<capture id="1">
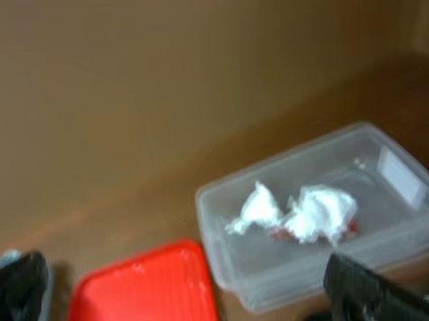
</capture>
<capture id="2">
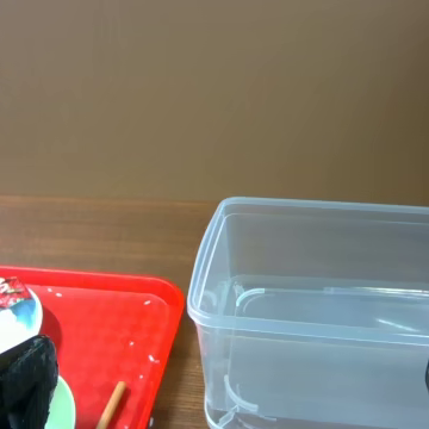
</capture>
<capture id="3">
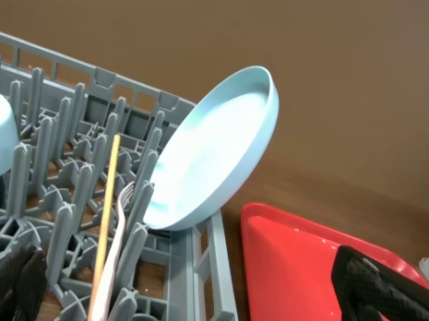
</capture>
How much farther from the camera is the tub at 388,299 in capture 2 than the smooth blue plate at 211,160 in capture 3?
9.2 cm
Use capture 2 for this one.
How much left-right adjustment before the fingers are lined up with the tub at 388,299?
right 15.5 cm
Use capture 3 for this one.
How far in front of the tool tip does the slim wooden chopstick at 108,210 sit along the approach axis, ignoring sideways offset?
about 13.3 cm
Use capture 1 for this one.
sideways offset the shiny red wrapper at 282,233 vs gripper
right 16.2 cm
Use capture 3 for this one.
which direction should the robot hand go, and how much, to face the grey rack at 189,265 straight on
right 0.0 cm; down 11.3 cm
